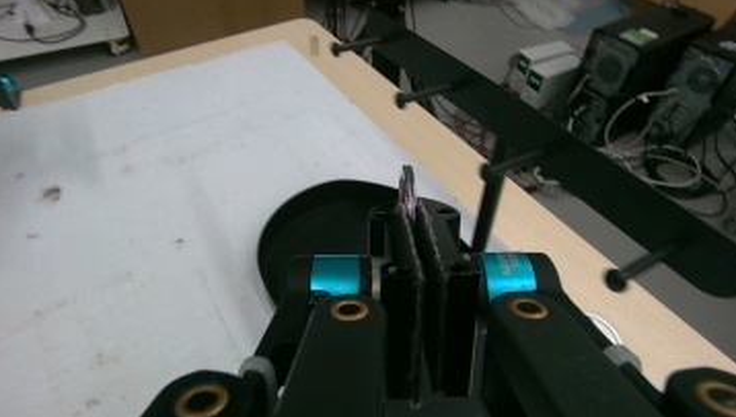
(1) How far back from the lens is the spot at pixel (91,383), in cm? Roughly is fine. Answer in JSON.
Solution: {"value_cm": 31}
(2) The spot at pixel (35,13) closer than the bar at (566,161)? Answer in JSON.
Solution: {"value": false}
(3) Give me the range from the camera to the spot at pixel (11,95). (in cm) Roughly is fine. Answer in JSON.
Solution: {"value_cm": 39}
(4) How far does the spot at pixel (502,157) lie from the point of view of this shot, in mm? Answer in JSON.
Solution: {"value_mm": 258}
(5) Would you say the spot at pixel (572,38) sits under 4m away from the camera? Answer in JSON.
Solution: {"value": true}
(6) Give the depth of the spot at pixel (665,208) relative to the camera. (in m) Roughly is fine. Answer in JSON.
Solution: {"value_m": 0.17}
